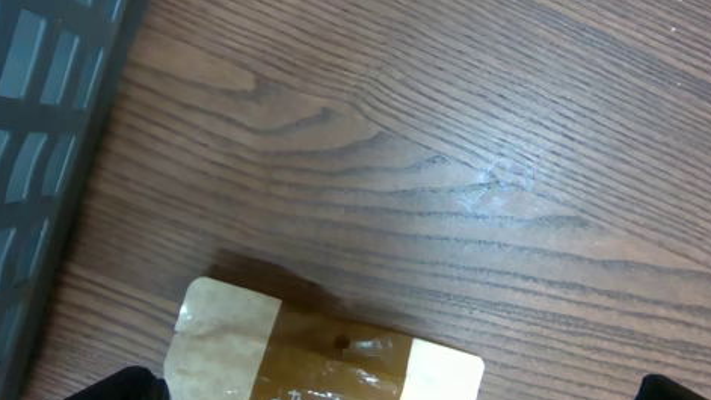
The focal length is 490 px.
Q: How far back is the spot at pixel (x=85, y=281) relative to the spot at pixel (x=110, y=62), as seen by the camera?
A: about 1.7 in
Q: The spot at pixel (x=586, y=189) and the spot at pixel (x=24, y=76): distance?
A: about 9.6 in
Q: In this picture, how far from the camera is the spot at pixel (x=509, y=378)?
A: about 10.1 in
Q: Tell me the distance from the viewpoint to the spot at pixel (x=379, y=91).
A: about 9.8 in
Q: How far back from the lens is the spot at pixel (x=586, y=189)?
A: about 9.8 in
Q: closer one? the spot at pixel (x=437, y=248) / the spot at pixel (x=24, y=76)
A: the spot at pixel (x=24, y=76)
Q: How far apart, point to point, are the spot at pixel (x=110, y=62) and the spot at pixel (x=379, y=91)?
A: about 4.7 in
